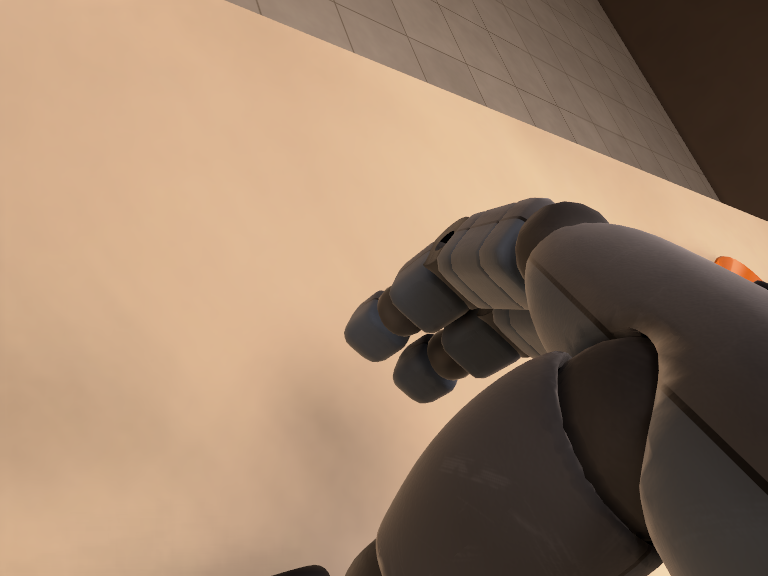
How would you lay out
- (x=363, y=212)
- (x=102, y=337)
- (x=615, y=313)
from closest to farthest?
(x=615, y=313) → (x=102, y=337) → (x=363, y=212)

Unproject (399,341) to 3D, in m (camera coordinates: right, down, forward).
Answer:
(0.004, 0.015, 0.174)

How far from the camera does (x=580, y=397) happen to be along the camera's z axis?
71 mm

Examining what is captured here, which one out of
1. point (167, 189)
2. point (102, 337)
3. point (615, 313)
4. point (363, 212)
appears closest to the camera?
point (615, 313)

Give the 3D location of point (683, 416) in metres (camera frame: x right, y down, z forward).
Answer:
(0.028, 0.012, 0.060)

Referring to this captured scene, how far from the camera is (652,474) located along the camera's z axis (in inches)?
2.43

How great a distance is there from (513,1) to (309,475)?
431.8cm

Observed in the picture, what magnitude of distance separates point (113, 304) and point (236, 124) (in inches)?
4.95

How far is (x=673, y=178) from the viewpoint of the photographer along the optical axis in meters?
4.40

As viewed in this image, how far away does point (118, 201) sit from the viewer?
0.25 metres

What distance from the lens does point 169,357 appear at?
8.91 inches

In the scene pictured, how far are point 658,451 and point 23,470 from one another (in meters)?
0.18

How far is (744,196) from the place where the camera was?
4.83m

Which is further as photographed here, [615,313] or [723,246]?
[723,246]

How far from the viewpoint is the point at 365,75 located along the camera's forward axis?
0.42 metres

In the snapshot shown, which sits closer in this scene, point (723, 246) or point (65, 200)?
point (65, 200)

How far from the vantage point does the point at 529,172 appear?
51.4cm

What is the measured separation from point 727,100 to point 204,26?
5.53 m

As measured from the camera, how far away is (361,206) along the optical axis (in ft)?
1.13

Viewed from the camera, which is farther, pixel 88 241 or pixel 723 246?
pixel 723 246

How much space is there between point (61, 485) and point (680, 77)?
589.9 cm

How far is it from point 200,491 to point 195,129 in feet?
0.54

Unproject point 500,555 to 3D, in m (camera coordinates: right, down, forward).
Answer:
(0.013, 0.029, 0.071)
